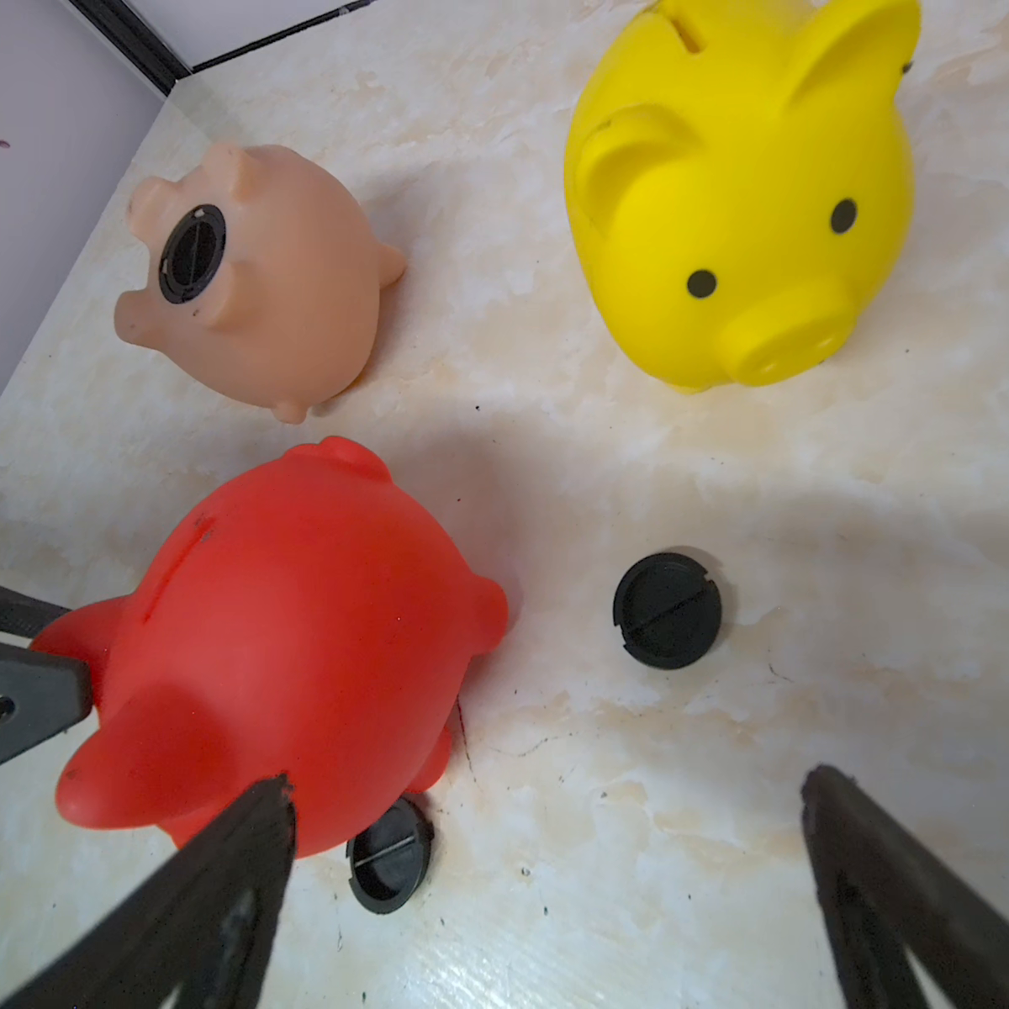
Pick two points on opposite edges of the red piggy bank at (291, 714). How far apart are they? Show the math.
Real span ≈ 9.2 cm
Edges: (159, 551), (376, 819)
Apparent span = sqrt((376 - 159)^2 + (819 - 551)^2) = 345 px
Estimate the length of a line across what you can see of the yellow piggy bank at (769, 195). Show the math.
Real span ≈ 9.4 cm
Edges: (566, 195), (911, 195)
Apparent span = 911 - 566 = 345 px
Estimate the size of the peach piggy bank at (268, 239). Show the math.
Real span ≈ 10.8 cm
Edges: (198, 380), (308, 160)
Apparent span = sqrt((308 - 198)^2 + (380 - 160)^2) = 246 px
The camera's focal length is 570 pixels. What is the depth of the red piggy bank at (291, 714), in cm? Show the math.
Depth = focal length * real span / apparent span = 570 * 9.2 / 345 = 15.2 cm
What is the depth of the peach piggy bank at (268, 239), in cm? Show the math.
Depth = focal length * real span / apparent span = 570 * 10.8 / 246 = 25.0 cm
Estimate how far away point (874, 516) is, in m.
0.186
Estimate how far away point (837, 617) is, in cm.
18.0
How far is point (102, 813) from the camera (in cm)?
11.7
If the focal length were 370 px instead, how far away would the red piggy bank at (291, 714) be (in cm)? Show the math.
Depth = focal length * real span / apparent span = 370 * 9.2 / 345 = 9.9 cm
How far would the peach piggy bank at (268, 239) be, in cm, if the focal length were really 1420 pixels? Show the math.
Depth = focal length * real span / apparent span = 1420 * 10.8 / 246 = 62.3 cm
